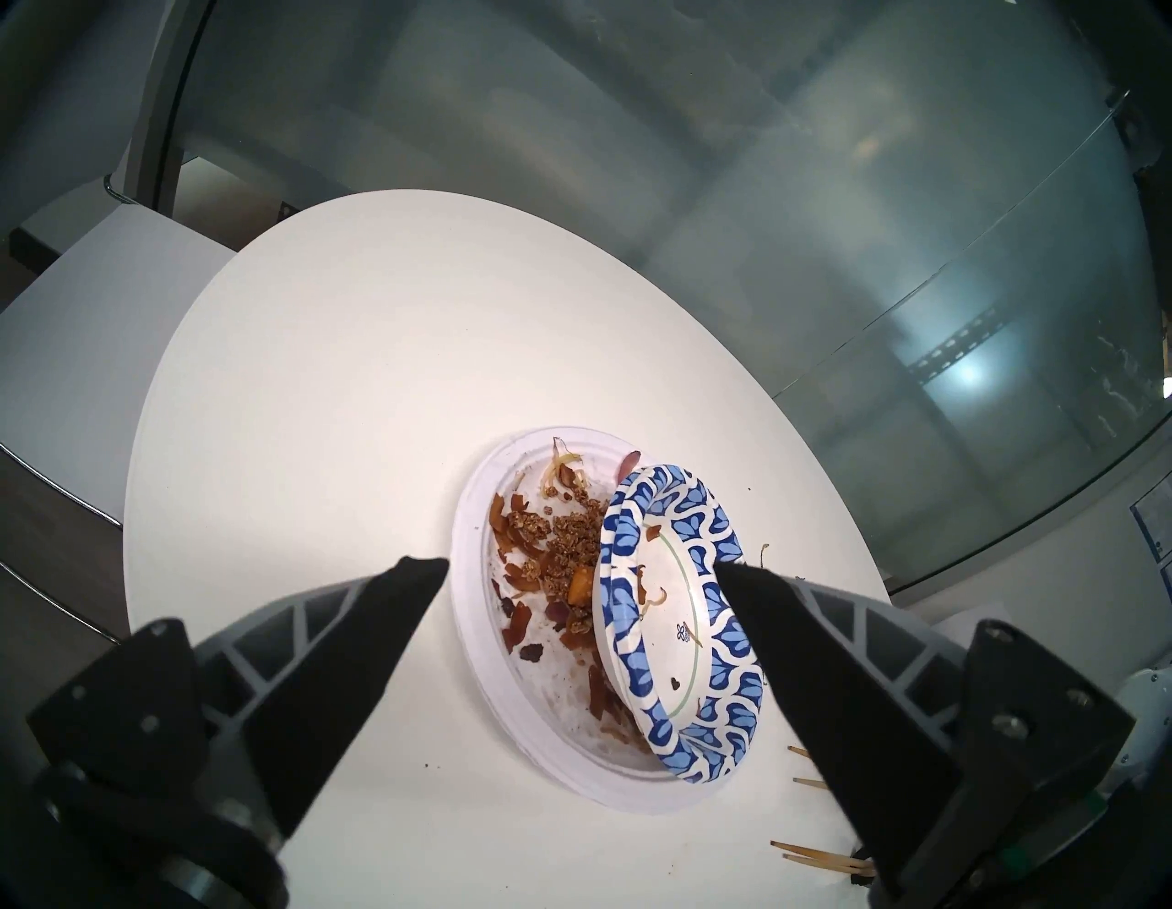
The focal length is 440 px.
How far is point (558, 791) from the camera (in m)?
0.21
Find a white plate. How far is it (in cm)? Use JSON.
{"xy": [468, 551], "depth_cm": 23.2}
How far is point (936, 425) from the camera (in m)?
1.08
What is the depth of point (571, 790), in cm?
21.0
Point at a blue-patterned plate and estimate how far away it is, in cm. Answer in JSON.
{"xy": [685, 607], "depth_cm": 32.1}
